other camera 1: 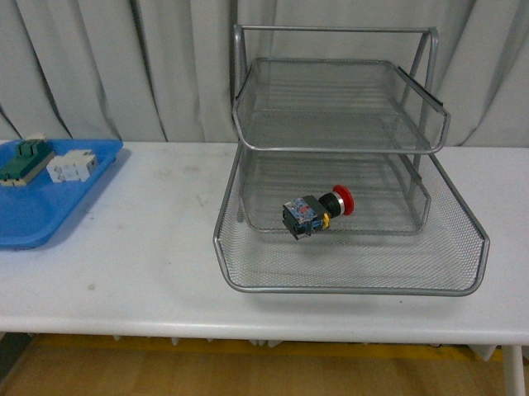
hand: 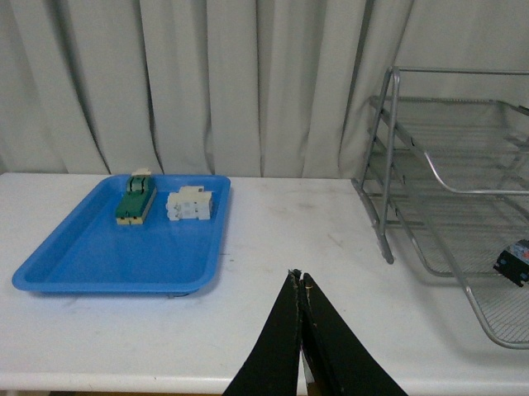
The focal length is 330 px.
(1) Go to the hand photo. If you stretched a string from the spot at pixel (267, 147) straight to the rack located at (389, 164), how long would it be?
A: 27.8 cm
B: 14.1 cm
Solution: A
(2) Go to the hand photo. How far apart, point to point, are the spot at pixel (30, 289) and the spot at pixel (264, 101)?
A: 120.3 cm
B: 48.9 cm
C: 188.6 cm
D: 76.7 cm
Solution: B
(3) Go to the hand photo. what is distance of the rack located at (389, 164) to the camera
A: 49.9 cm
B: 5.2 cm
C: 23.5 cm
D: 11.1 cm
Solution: A
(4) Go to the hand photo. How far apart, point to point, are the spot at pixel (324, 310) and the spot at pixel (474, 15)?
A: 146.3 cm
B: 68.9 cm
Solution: B
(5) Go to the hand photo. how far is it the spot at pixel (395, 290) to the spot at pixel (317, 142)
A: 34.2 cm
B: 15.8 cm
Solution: A
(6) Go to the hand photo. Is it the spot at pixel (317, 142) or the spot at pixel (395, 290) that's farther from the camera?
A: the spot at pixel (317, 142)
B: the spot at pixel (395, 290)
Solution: A
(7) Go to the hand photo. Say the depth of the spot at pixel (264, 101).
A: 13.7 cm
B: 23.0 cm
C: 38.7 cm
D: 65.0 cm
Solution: D
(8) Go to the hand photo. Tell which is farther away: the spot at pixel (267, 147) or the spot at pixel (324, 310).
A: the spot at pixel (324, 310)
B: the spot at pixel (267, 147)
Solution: B
